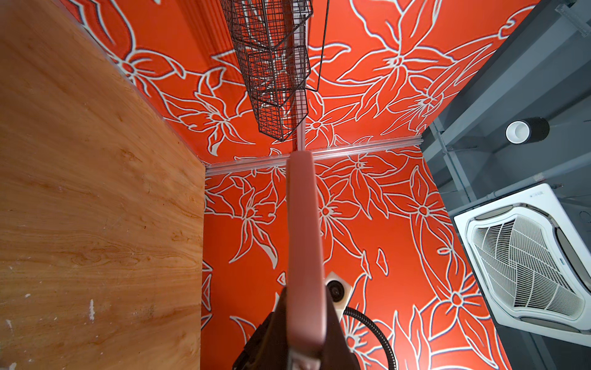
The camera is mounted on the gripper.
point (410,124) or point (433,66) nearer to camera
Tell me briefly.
Point (433,66) is the nearer one.
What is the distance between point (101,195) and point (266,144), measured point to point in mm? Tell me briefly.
That's roughly 525 millimeters.
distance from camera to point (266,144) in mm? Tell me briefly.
It's roughly 812 millimeters from the lens.
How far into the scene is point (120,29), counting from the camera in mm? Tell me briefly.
396 millimeters or so.
